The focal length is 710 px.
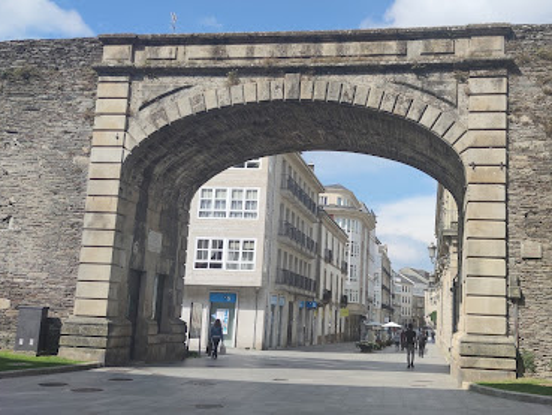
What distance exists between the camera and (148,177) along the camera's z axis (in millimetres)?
18514

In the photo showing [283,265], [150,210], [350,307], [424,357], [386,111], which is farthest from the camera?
[350,307]

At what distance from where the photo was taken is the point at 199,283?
120 ft

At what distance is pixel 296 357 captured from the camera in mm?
28173

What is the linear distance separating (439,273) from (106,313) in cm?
3138

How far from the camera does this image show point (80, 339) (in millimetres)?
16107

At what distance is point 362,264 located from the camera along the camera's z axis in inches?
2973

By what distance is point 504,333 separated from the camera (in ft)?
46.2

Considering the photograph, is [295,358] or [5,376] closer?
[5,376]

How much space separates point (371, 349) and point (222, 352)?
15.4m

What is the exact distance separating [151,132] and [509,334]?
929 centimetres

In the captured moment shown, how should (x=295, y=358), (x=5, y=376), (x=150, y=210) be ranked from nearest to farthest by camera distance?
(x=5, y=376)
(x=150, y=210)
(x=295, y=358)

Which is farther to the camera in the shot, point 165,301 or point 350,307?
point 350,307

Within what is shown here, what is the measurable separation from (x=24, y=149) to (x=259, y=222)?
19.9 meters

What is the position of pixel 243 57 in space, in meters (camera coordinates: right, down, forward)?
(-0.78, -3.57, 16.91)

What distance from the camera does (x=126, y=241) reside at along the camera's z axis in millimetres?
17328

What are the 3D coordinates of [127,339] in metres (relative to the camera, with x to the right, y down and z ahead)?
(-3.60, 3.21, 17.48)

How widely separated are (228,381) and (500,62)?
8986 mm

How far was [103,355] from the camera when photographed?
16.1m

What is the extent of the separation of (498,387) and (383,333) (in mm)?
57413

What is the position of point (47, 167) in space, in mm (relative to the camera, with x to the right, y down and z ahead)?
(-5573, -986, 17604)

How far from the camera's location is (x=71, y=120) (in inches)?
697
